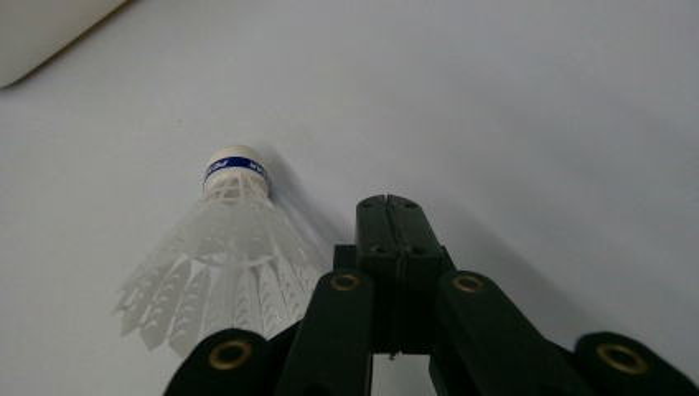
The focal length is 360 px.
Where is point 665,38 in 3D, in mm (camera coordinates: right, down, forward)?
(131, -66, 148)

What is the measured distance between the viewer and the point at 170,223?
0.166 meters

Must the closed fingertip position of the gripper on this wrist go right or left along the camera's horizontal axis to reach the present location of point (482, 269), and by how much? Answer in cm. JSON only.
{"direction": "right", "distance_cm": 3.9}

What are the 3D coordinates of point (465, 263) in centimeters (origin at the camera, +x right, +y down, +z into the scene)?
(4.3, 2.4, 13.0)

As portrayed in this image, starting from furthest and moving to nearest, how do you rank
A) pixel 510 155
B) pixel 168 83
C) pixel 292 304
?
pixel 168 83
pixel 510 155
pixel 292 304

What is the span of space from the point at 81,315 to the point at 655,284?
8.79 inches

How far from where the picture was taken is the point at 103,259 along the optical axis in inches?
6.62

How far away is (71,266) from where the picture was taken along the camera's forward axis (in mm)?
171

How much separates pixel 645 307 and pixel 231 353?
0.125 m

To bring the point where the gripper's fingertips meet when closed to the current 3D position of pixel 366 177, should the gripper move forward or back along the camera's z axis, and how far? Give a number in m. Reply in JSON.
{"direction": "forward", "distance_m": 0.042}

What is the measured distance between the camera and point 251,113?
0.605 ft

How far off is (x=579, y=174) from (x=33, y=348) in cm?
24.0

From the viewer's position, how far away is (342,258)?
0.088m

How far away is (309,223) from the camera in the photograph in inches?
5.96

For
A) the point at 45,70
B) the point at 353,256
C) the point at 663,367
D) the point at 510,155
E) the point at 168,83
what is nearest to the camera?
the point at 663,367

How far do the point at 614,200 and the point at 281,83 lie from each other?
15.7 cm

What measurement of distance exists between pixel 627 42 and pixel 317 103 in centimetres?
13.8

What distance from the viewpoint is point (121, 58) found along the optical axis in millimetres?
231

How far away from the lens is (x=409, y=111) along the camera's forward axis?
0.533ft

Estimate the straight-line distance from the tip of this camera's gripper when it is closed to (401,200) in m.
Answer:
0.012

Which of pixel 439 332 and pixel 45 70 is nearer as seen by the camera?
pixel 439 332

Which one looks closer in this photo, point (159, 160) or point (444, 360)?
point (444, 360)

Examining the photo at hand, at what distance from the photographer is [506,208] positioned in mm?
135

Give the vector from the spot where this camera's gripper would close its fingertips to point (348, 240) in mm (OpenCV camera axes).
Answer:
(-9, 10, 32)

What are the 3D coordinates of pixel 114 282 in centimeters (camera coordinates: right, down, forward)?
(-10.6, 3.9, 16.1)

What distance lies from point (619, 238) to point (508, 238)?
36 mm

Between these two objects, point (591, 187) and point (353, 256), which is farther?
point (591, 187)
